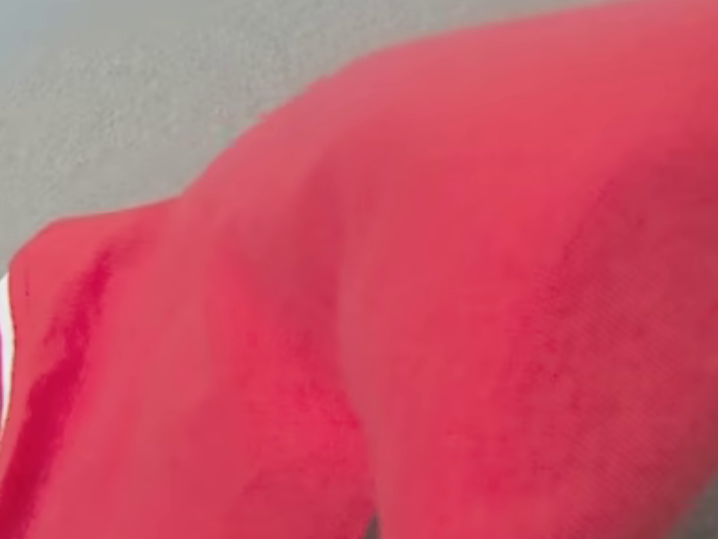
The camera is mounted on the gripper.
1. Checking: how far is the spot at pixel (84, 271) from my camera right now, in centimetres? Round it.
23cm.
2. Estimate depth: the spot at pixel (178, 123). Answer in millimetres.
303mm.
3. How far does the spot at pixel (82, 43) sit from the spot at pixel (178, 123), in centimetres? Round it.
15cm.
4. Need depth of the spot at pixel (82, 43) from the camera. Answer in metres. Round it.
0.42m.
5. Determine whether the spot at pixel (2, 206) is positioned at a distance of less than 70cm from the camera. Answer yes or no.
Yes.
